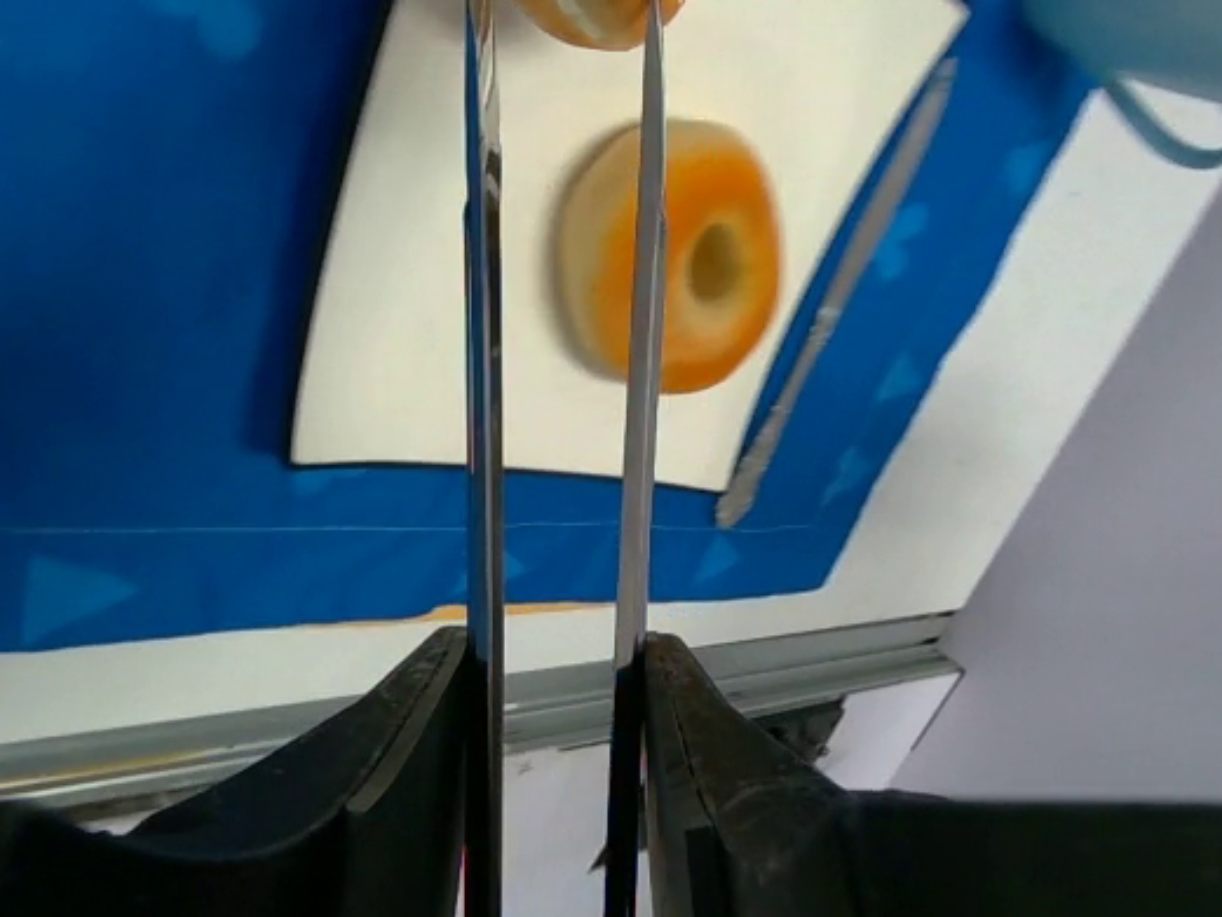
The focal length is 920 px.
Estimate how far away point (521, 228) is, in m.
0.29
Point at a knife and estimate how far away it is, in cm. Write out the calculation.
Pixel: (920, 141)
Edge pixels: (723, 527), (956, 59)
Size in the image = √((956 - 723)² + (527 - 59)²) = 523 px
True size ≈ 23.0 cm
Depth = focal length × true size / size in the image = 920 × 23.0 / 523 = 40.5 cm
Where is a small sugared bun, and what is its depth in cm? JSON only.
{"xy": [721, 209], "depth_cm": 29.4}
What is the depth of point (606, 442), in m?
0.37
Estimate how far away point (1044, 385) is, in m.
0.62
